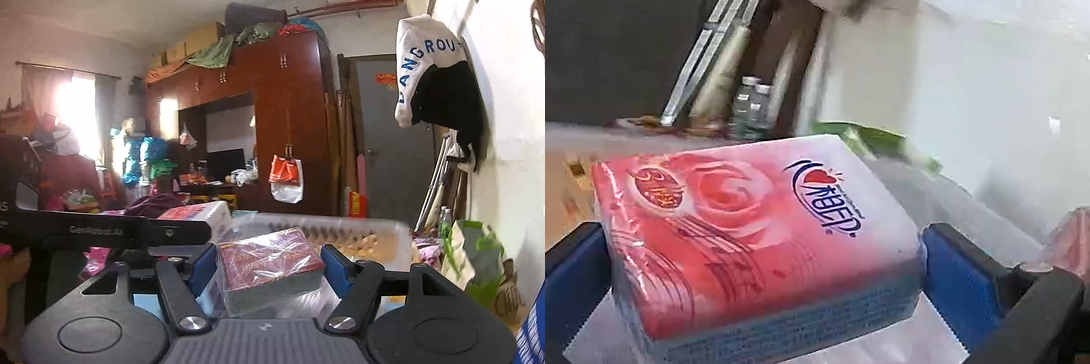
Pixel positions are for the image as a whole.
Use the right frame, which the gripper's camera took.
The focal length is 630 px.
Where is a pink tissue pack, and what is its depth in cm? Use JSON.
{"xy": [756, 252], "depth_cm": 13.0}
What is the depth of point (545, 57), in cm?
249.5
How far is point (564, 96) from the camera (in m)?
2.553
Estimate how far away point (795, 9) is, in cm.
171.4
